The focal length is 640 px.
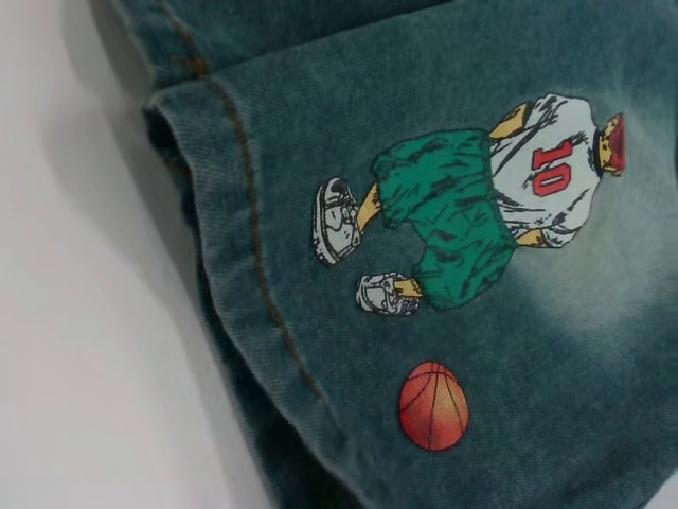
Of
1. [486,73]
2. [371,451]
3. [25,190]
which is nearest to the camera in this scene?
[25,190]

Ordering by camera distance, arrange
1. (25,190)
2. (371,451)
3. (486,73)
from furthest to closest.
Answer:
(486,73) > (371,451) > (25,190)

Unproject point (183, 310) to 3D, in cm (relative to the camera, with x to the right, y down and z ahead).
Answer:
(-3.9, 1.4, 17.2)

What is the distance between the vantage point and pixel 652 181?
0.298 meters

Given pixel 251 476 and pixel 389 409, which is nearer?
pixel 251 476

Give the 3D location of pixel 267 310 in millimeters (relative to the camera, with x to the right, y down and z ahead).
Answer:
(-18, 15, 180)

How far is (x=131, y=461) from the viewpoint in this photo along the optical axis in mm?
158

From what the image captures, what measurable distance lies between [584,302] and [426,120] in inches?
4.01

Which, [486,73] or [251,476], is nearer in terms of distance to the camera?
[251,476]

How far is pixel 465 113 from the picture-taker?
228 millimetres

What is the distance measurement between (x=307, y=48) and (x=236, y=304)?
0.077 m

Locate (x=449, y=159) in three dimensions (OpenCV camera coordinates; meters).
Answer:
(0.041, -0.034, 0.226)

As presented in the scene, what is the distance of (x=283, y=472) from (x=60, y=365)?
6.5 centimetres

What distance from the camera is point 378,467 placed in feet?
0.625

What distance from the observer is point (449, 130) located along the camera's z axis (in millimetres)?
224

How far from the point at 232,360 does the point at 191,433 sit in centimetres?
2.2

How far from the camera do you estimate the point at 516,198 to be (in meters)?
0.247

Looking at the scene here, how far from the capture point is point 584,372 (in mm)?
248

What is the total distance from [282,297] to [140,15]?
0.279 ft

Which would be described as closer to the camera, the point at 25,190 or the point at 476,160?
the point at 25,190

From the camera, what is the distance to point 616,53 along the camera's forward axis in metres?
0.272

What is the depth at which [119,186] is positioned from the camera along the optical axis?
0.558ft

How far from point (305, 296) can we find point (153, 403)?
0.051 metres
